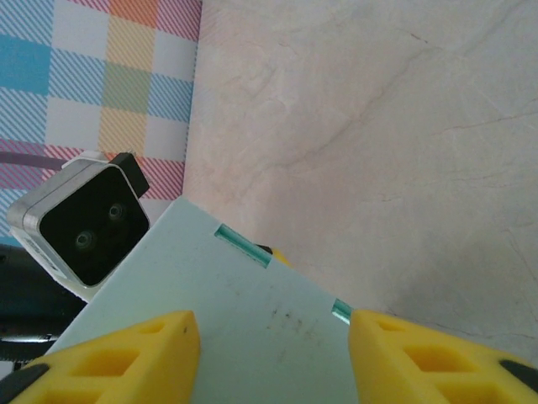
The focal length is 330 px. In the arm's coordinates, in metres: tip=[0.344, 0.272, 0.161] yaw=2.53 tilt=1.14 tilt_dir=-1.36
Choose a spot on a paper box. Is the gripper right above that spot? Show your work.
Paper box: at (244, 311)
Spot straight below the gripper: (514, 300)
Error right in the image ~ -0.015 m
Error up in the image ~ 0.003 m
Image right, in the arm's axes = (cos(yaw), sin(yaw)) = (cos(2.53), sin(2.53)) = (-0.819, 0.574)
Image up, in the arm's axes = (-sin(yaw), cos(yaw)) = (-0.574, -0.819)
Move = error right * image right + error up * image up = -0.015 * (-0.819, 0.574) + 0.003 * (-0.574, -0.819) = (0.011, -0.011) m
Goal = tip + move = (0.344, 0.272) + (0.011, -0.011) = (0.355, 0.261) m
Length of the move = sqrt(0.011**2 + (-0.011)**2) = 0.016 m
Lined up (within 0.02 m)? 0.016 < 0.02, so yes
